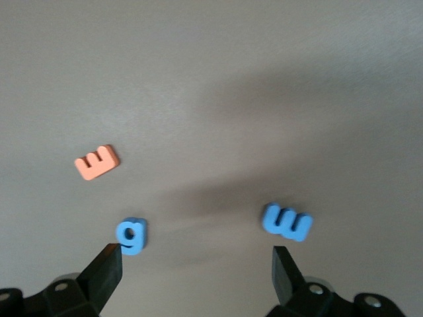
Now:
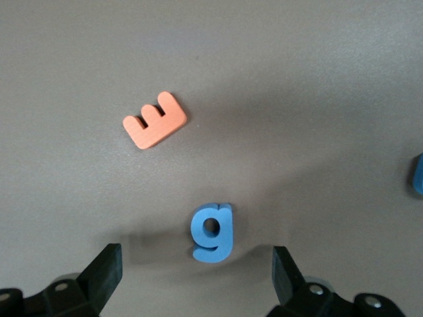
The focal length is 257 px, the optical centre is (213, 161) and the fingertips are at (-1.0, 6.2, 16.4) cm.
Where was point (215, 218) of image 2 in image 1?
[131, 228]
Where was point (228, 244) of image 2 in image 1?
[140, 244]
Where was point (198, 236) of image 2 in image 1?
[120, 238]
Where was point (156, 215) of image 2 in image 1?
[96, 224]
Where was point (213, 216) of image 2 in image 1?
[130, 227]
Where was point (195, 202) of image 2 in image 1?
[121, 216]
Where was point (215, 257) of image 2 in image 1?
[132, 251]
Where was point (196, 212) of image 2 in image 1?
[119, 224]
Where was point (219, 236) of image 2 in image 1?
[134, 239]
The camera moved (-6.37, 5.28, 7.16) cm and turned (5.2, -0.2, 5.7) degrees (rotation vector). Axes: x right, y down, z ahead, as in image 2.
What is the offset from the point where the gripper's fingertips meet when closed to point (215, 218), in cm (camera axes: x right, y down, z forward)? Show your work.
Match in image 1: (131, 228)
Lens distortion: small
Corrected for the turn = (131, 228) rotated by (-5.2, 0.2, -5.7) degrees = (138, 262)
Parallax in x = 138 − 215 = -77 px
Pixels from centre = 138 − 213 = -75 px
Depth = (focal length × move right − pixels from centre × move ahead) / parallax = (257 × (-6.37) − (-75) × 7.16) / (-77) = (-1637.09 − (-537)) / (-77) = -1100.09 / (-77) = 14.3 cm
Right of the camera = (x − centre x) × depth / focal length = (215 − 213) × 14.3 / 257 = 0.1 cm
Down from the camera = (y − centre y) × depth / focal length = (218 − 161) × 14.3 / 257 = 3.2 cm
Offset = (right, down, depth) − fingertips = (0.1, 3.2, 14.3) − (-1.0, 6.2, 16.4) = (1.1, -3.0, -2.1) cm
Is that point where the fingertips would close? no
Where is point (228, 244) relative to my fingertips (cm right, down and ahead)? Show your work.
Match in image 1: (140, 244)
Lens distortion: small
Corrected for the turn = (140, 244) rotated by (-5.2, 0.2, -5.7) degrees = (148, 278)
Parallax in x = 148 − 228 = -80 px
Pixels from centre = 148 − 213 = -65 px
Depth = (focal length × move right − pixels from centre × move ahead) / parallax = (257 × (-6.37) − (-65) × 7.16) / (-80) = (-1637.09 − (-465.4)) / (-80) = -1171.69 / (-80) = 14.6 cm
Right of the camera = (x − centre x) × depth / focal length = (228 − 213) × 14.6 / 257 = 0.9 cm
Down from the camera = (y − centre y) × depth / focal length = (244 − 161) × 14.6 / 257 = 4.7 cm
Offset = (right, down, depth) − fingertips = (0.9, 4.7, 14.6) − (-1.0, 6.2, 16.4) = (1.9, -1.5, -1.8) cm
Is that point where the fingertips would close? maybe
